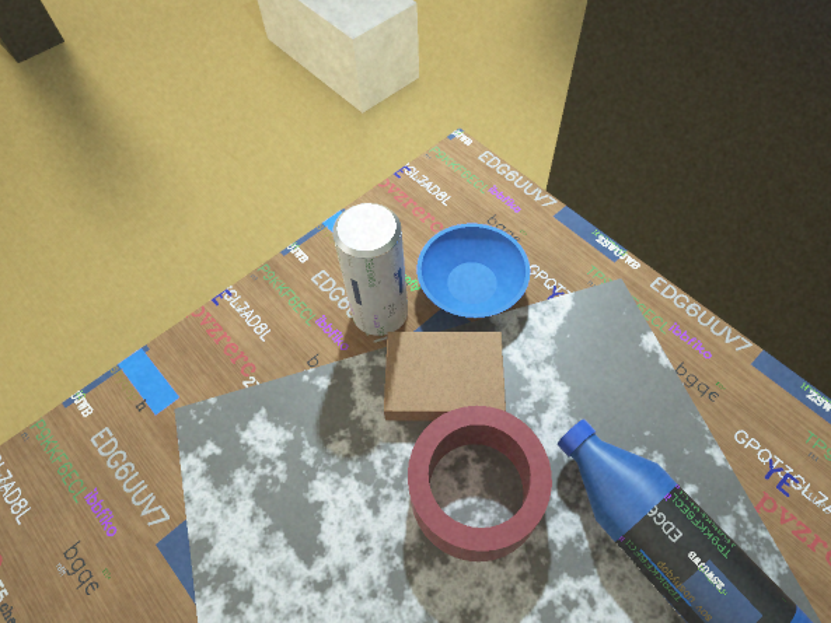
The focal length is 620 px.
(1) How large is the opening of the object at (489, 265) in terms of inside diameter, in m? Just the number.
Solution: 0.10
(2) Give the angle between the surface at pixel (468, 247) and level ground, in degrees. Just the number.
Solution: 41
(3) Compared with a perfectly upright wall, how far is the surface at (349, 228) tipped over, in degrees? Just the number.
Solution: 90
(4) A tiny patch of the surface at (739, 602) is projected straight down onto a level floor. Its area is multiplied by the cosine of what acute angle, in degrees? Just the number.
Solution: 13
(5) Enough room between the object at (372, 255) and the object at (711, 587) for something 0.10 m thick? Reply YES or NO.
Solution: YES
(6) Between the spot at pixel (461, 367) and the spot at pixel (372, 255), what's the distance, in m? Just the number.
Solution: 0.13
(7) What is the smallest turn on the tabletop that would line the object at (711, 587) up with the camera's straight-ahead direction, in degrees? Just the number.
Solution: 34
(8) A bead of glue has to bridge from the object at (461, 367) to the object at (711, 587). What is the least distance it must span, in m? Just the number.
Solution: 0.05
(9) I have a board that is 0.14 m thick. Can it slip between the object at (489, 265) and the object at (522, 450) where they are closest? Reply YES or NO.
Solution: NO
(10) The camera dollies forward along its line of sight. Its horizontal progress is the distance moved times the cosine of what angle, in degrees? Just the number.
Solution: 60
